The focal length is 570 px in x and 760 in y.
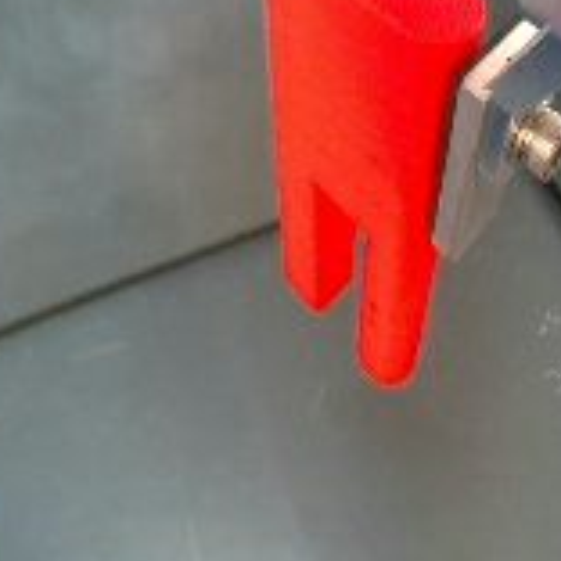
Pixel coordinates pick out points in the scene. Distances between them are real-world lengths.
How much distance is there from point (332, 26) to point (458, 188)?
3.7cm

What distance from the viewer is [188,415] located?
298 millimetres

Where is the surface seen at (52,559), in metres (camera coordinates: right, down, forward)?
(-0.104, 0.096, 0.272)

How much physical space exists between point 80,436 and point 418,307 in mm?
209

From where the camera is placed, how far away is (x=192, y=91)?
325 mm

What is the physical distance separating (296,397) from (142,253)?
111 millimetres

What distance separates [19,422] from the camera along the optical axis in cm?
30.6

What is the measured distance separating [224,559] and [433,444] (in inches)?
4.22

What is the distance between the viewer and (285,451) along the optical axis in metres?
0.28

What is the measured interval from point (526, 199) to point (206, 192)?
19.8 centimetres

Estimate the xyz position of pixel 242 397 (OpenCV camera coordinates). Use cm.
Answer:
(-1.9, 4.5, 30.0)

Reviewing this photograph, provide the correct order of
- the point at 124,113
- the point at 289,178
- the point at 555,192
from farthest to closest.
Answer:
the point at 555,192
the point at 124,113
the point at 289,178

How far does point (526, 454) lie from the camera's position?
0.881 feet

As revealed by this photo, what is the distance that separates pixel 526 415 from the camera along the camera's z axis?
277 mm

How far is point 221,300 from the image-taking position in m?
0.33

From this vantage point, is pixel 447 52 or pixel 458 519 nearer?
pixel 447 52

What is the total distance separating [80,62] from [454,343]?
0.23 metres

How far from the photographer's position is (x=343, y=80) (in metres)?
0.12

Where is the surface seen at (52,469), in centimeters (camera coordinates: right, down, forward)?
(-11.2, 7.0, 29.2)

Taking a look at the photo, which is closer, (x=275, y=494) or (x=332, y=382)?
(x=275, y=494)

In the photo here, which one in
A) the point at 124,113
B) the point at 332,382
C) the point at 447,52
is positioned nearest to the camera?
the point at 447,52

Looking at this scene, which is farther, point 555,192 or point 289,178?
point 555,192

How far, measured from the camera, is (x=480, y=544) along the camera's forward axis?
252 millimetres
